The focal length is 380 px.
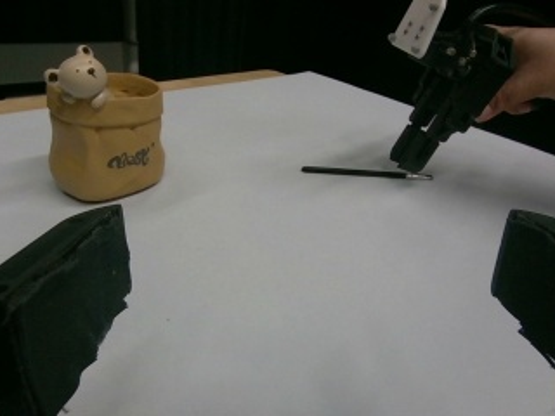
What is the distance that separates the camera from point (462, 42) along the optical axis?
1.003 ft

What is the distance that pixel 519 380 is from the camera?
0.203 m

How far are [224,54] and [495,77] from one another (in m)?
2.109

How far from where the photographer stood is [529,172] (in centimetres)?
47.6

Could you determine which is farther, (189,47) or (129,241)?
(189,47)

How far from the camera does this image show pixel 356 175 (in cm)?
38.5

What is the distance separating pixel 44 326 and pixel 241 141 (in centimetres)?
36.3

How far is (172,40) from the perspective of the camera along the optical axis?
7.180 feet

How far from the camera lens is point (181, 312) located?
202 millimetres

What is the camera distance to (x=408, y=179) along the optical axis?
40.0 cm

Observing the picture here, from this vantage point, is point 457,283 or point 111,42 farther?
point 111,42

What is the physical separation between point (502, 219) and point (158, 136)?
323mm

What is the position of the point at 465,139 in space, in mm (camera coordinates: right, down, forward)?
(277, -101, 552)

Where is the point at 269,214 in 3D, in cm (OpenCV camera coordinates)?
(-0.6, 0.5, 30.0)

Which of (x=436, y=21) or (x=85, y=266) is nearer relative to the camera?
(x=85, y=266)

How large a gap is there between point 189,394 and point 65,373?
0.367 ft

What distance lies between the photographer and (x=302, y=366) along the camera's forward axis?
186mm

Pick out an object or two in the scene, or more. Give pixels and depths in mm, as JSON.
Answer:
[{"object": "small bear", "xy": [82, 77], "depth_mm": 224}, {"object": "brush", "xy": [366, 172], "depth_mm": 390}, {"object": "pot", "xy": [106, 143], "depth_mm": 255}]
